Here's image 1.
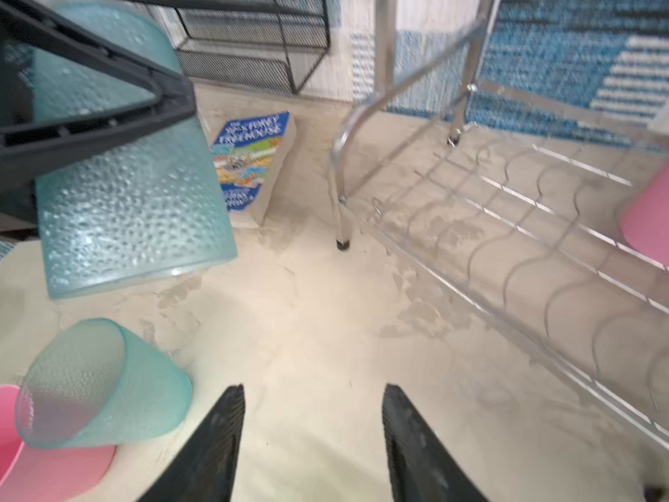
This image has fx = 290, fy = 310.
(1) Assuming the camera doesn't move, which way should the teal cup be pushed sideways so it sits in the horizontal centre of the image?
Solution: Right.
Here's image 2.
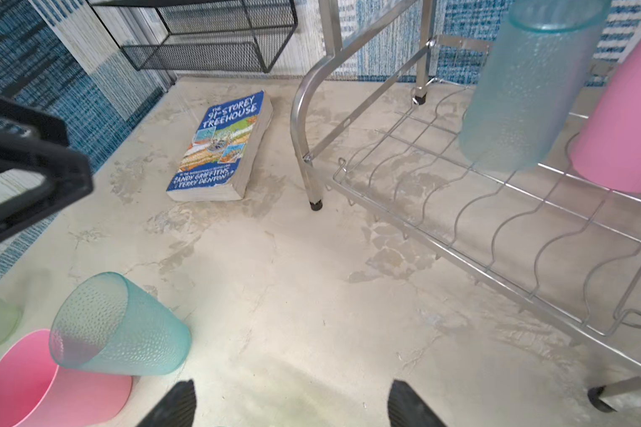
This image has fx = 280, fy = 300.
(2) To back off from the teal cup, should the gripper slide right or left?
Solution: Right.
